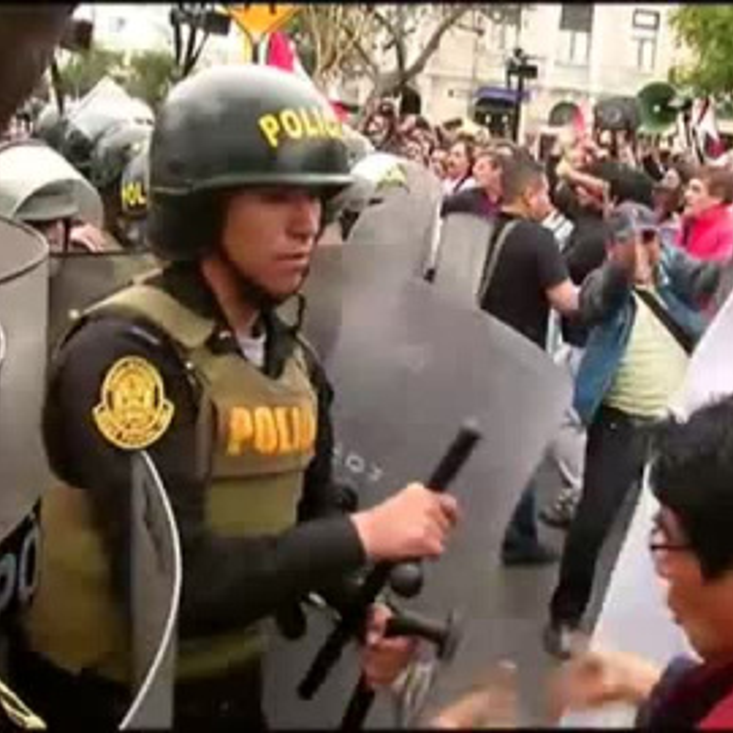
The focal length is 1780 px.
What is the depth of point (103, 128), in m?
5.949
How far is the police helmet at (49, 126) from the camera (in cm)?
641.4
